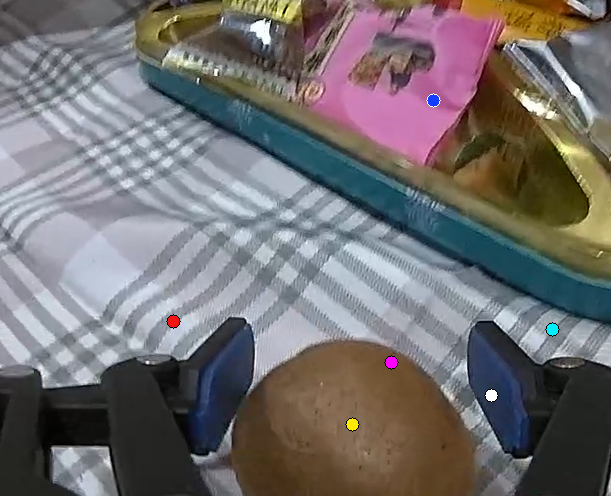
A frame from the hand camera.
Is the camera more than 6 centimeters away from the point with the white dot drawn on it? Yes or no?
Yes

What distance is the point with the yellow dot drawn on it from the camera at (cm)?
13.2 centimeters

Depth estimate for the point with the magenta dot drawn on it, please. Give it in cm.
14.5 centimeters

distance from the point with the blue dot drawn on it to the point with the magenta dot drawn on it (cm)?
12.3 centimeters

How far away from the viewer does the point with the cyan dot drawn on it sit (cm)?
19.0 centimeters

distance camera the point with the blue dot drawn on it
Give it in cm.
23.2 centimeters

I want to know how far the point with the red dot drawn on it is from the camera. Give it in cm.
20.8 centimeters

